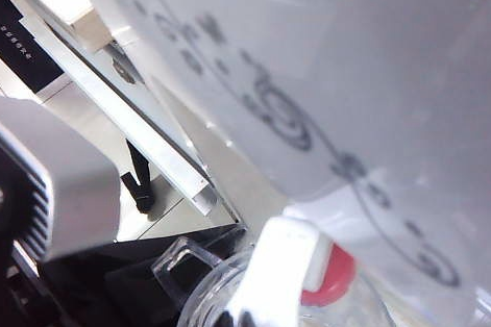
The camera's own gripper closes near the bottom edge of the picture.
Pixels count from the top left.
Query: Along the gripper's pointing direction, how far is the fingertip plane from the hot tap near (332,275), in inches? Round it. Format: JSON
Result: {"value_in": 1}
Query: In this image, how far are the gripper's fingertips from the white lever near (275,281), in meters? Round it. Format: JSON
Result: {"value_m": 0.01}
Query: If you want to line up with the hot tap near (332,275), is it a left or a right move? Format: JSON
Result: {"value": "right"}
